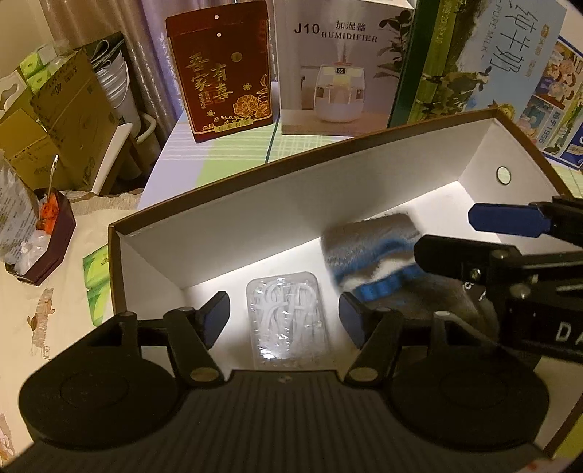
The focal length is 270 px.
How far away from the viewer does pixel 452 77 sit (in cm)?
22.4

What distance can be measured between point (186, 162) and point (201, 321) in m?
0.260

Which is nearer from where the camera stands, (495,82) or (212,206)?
(212,206)

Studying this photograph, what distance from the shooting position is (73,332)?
462mm

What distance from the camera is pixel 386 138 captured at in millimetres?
166

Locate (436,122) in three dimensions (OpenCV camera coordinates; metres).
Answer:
(0.114, -0.082, 0.170)

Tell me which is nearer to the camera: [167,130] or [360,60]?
[360,60]

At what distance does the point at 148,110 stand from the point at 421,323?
1.504m

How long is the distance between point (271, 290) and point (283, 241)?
43 millimetres

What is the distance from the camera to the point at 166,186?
0.298 meters

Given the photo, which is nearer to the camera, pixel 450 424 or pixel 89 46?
pixel 450 424

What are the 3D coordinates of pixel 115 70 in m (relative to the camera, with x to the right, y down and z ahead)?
(-0.703, -0.664, 0.813)

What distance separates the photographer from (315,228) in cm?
23.2

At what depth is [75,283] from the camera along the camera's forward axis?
526 millimetres

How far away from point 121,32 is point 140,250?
4.184 ft

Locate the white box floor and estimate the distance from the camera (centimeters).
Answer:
(225, 280), 23.6 centimeters

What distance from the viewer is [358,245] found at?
0.213m

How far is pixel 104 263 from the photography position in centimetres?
44.5
